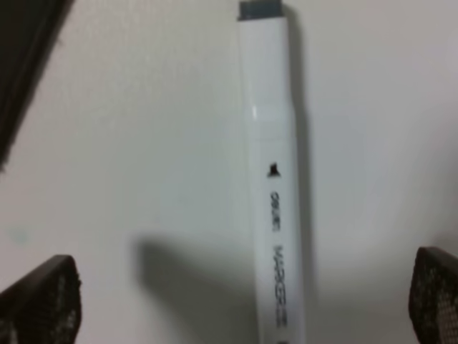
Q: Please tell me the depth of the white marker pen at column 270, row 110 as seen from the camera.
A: ~4.7 inches
